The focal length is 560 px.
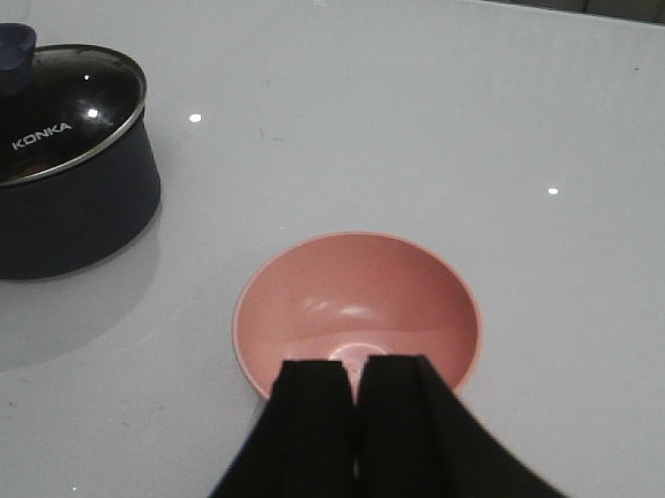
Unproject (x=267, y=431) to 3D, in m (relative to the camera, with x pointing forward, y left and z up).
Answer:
(0.090, 0.010, -0.029)

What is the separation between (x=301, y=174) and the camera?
509 millimetres

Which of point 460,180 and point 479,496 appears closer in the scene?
point 479,496

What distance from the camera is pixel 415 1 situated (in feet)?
2.484

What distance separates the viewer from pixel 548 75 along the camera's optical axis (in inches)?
24.25

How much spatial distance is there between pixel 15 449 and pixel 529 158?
452 mm

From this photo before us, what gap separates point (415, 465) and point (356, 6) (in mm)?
757

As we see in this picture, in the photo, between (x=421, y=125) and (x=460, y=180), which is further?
(x=421, y=125)

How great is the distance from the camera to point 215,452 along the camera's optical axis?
33.2cm

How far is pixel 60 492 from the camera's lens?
0.320 meters

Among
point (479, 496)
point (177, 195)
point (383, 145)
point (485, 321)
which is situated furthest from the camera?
point (383, 145)

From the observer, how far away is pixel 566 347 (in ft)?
1.214

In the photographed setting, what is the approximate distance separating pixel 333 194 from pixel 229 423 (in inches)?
8.62

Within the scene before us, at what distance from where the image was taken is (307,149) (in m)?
0.535

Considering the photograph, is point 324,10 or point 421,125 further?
point 324,10

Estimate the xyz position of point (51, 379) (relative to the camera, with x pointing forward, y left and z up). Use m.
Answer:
(0.371, 0.180, -0.084)

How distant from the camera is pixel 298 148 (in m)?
0.537

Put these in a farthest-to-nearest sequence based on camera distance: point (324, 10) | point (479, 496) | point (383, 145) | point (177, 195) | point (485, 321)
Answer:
point (324, 10) > point (383, 145) > point (177, 195) > point (485, 321) > point (479, 496)

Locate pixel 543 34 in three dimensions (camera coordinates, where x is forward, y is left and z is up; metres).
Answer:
(0.683, -0.256, 0.261)

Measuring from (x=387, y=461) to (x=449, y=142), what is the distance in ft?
1.573

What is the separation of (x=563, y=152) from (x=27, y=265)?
0.457m

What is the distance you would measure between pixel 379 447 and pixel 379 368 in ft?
0.075

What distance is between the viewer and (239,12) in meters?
0.754
